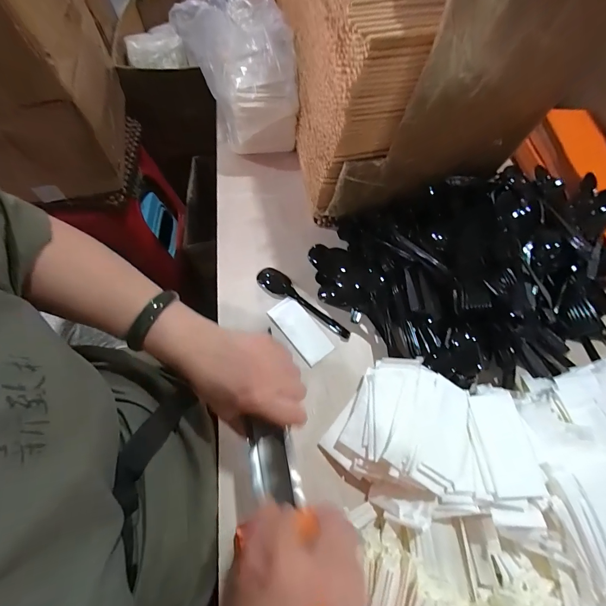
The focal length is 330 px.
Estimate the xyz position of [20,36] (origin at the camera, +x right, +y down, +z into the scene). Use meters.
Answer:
(-0.366, -0.345, 0.427)

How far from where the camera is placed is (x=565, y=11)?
0.272m

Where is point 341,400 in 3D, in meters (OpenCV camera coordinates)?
(0.049, 0.126, 0.426)

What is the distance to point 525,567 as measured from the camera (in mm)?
327

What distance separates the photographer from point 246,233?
1.640ft

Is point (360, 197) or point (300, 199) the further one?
point (300, 199)

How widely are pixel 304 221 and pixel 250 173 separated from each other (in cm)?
13.9

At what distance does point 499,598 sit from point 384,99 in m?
0.493

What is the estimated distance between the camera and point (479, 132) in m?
0.371

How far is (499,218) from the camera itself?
392mm

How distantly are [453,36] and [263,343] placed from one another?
0.307 meters

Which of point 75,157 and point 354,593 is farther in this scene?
point 75,157

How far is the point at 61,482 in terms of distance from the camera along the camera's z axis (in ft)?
0.627

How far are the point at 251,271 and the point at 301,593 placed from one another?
361 millimetres

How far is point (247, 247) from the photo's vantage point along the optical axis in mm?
491

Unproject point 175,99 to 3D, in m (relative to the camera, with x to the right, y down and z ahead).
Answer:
(-0.322, -0.514, 0.832)

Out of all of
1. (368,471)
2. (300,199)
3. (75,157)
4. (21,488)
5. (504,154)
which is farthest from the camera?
(75,157)

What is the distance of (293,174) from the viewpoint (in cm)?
54.2

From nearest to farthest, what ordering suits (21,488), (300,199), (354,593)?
(21,488)
(354,593)
(300,199)

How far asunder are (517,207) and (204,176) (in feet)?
2.678

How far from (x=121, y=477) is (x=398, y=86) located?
1.407 feet

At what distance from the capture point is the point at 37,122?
530mm

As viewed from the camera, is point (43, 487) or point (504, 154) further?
point (504, 154)
